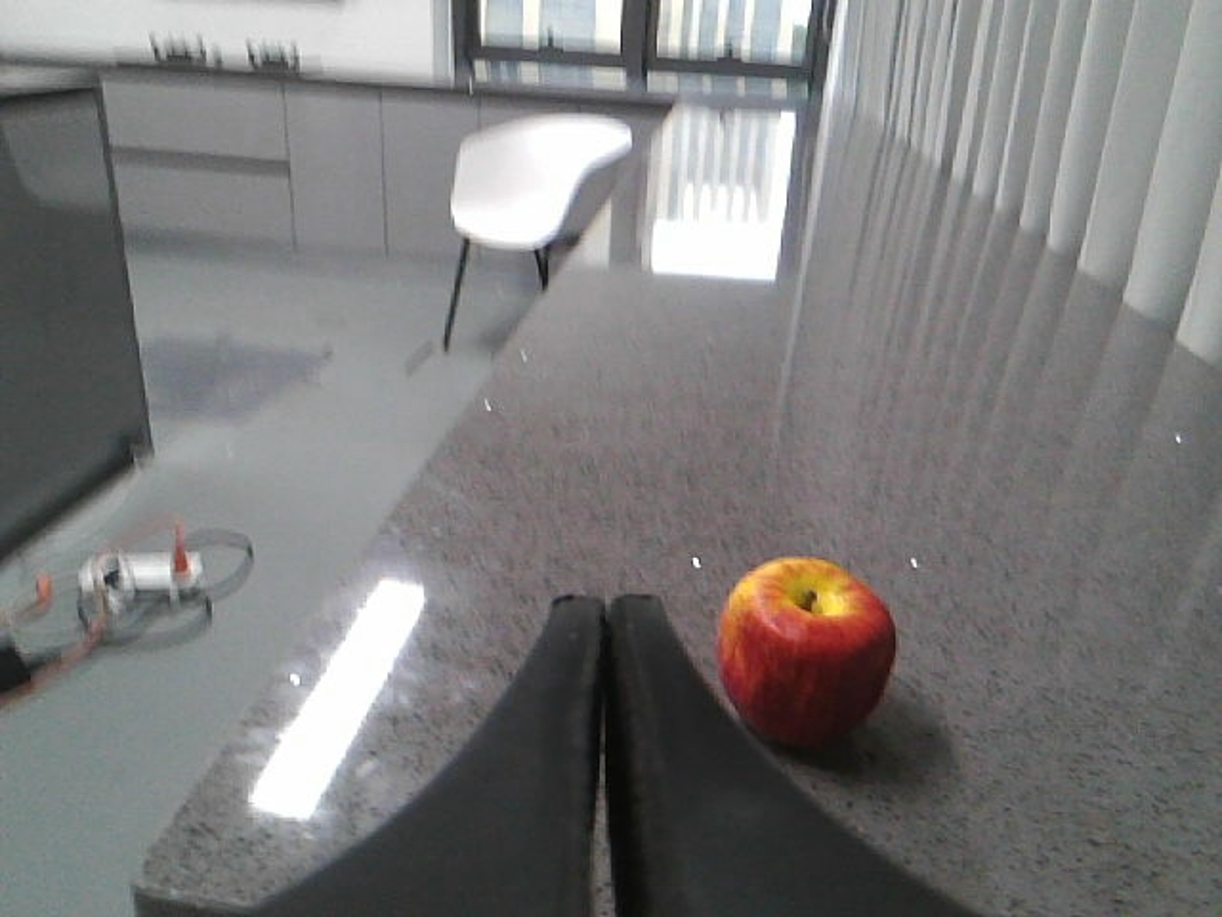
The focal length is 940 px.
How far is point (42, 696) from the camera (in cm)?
159.4
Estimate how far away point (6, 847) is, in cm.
131.5
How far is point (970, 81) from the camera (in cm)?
171.5
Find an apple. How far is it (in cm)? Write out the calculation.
Location: (804, 635)
Edges: (806, 558), (806, 747)
Apparent size = 747 - 558 = 189 px
True size ≈ 7.6 cm
Depth = focal length · true size / apparent size = 940 · 7.6 / 189 = 37.8 cm
